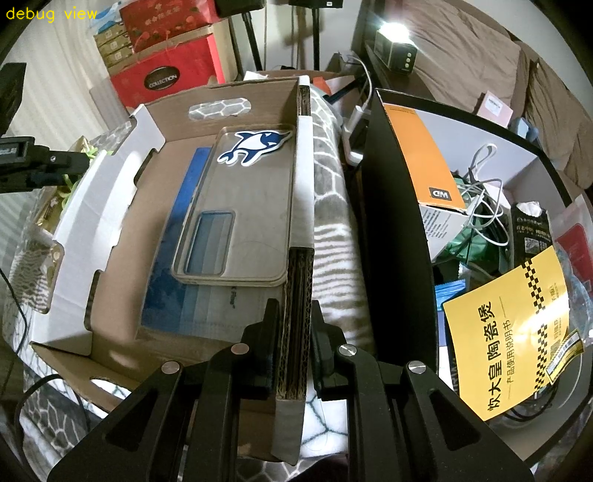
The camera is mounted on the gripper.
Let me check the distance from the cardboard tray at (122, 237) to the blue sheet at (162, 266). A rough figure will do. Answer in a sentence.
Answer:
The 3D distance between the cardboard tray at (122, 237) and the blue sheet at (162, 266) comes to 0.06 m.
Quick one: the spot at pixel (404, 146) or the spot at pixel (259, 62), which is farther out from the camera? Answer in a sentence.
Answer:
Between the spot at pixel (259, 62) and the spot at pixel (404, 146), the one lying at greater depth is the spot at pixel (259, 62).
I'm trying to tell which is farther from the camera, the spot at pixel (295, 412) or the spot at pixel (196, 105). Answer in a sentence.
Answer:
Comparing how far the spot at pixel (295, 412) and the spot at pixel (196, 105) are from the camera, the farther is the spot at pixel (196, 105).
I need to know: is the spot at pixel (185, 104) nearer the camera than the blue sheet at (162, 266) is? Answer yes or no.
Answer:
no
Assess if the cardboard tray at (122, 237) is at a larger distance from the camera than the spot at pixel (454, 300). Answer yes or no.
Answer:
yes
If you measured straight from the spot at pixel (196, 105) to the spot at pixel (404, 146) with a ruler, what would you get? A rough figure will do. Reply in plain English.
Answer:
Straight-line distance, the spot at pixel (196, 105) to the spot at pixel (404, 146): 0.20 m.
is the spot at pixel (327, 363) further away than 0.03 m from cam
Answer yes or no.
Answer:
yes
